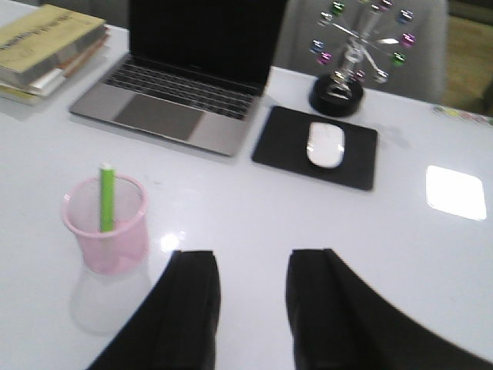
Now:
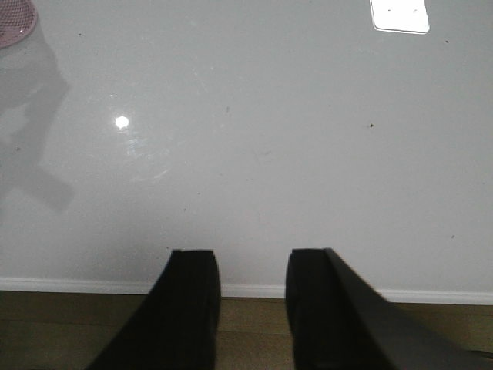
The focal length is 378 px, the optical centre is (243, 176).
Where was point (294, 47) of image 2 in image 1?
hidden
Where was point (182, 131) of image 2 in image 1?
out of view
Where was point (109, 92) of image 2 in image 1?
hidden
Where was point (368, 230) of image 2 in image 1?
out of view
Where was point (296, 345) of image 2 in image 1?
on the gripper
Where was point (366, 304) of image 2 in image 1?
on the gripper
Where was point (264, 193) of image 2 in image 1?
out of view
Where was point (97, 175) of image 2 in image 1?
out of view
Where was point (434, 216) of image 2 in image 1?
out of view
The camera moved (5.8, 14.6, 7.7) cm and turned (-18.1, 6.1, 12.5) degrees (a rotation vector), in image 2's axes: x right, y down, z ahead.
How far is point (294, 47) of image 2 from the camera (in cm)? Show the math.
In image 1: hidden, so can't triangulate
Depth by eye ≈ 43.4 cm
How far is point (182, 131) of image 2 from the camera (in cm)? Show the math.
In image 1: out of view, so can't triangulate
Depth by eye ≈ 37.7 cm
